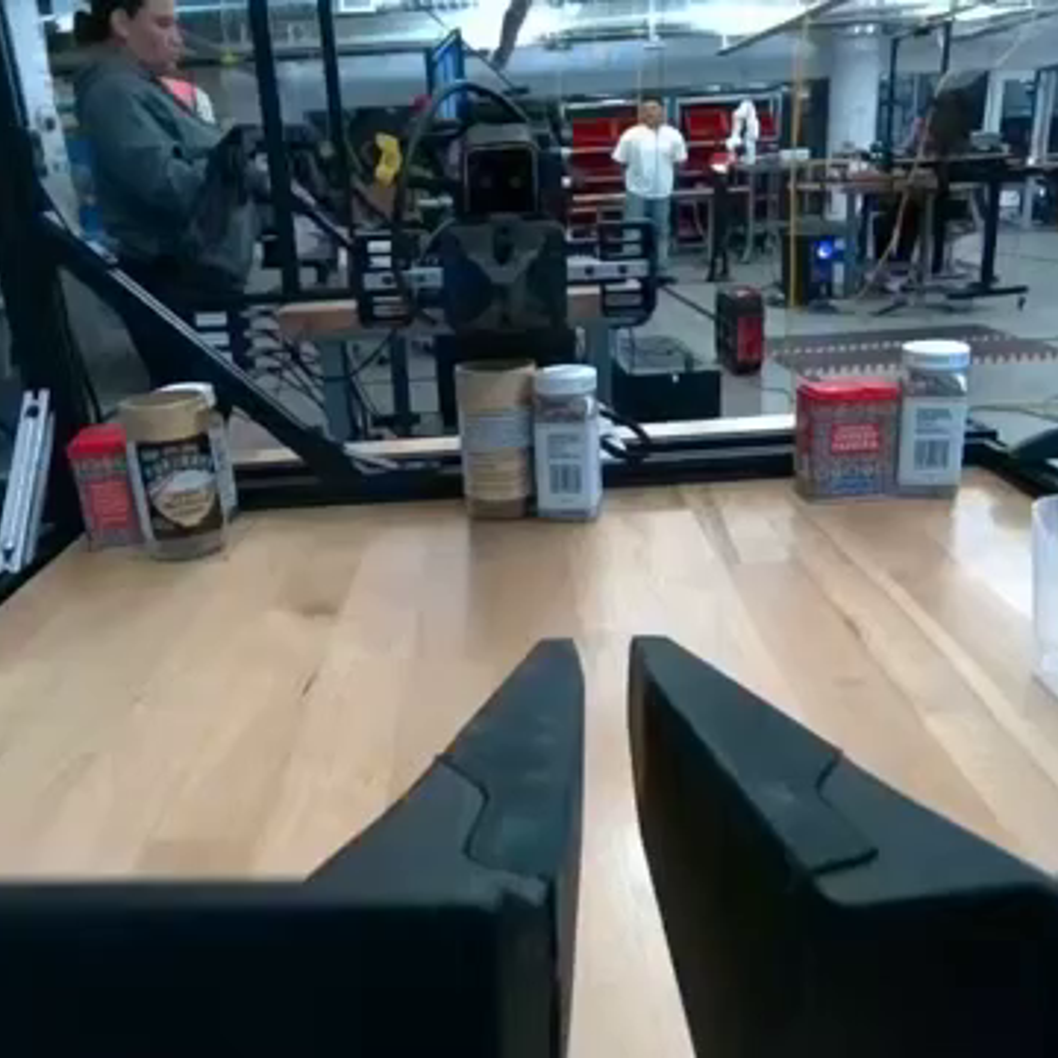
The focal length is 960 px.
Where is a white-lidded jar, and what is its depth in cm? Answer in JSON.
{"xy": [936, 362], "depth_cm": 66.0}
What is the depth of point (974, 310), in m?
5.128
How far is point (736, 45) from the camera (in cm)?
441.6
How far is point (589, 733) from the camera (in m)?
0.431
